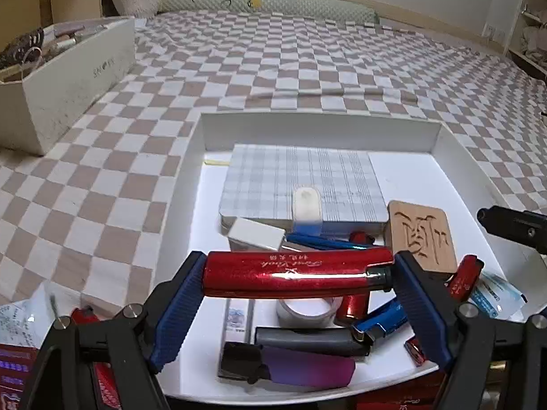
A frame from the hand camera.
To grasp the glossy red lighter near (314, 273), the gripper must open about two centimetres.
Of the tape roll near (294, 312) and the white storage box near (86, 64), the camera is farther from the white storage box.
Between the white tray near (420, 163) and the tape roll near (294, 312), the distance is twenty-seven centimetres.
